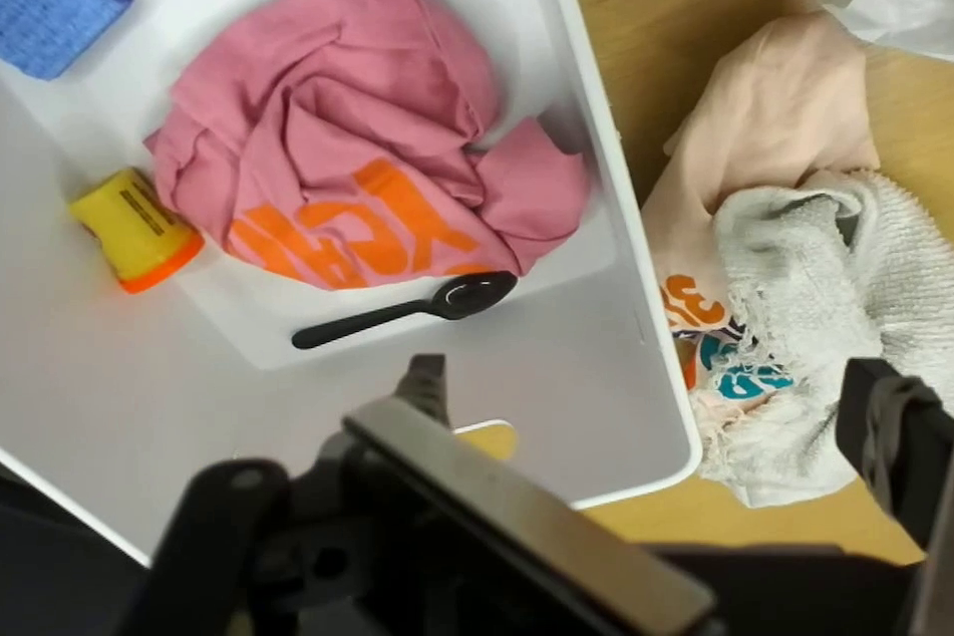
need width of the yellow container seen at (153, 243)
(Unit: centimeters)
approximately 3.9 centimeters

